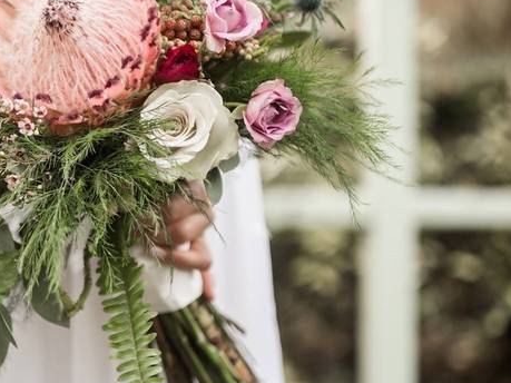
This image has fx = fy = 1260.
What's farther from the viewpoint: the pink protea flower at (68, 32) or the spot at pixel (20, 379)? The farther one is the spot at pixel (20, 379).
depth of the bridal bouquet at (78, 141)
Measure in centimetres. That's 87.0 cm.
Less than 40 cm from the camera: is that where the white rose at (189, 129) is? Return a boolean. false
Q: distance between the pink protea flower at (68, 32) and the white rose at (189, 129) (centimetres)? roughly 10.7 cm
